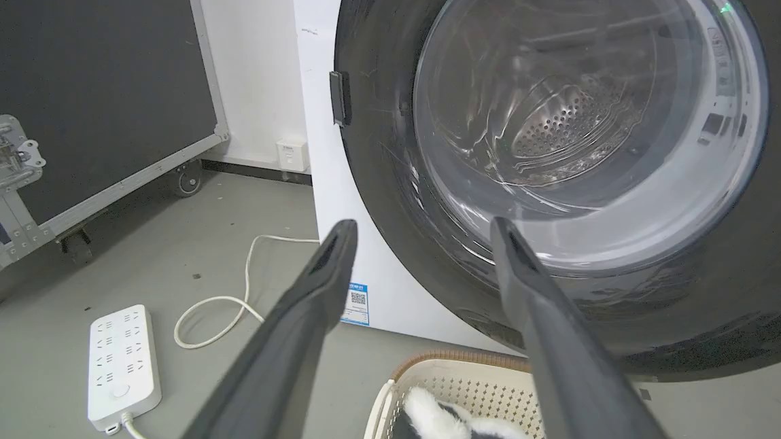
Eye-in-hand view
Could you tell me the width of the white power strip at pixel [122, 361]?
10.9 cm

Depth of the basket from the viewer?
47.5 cm

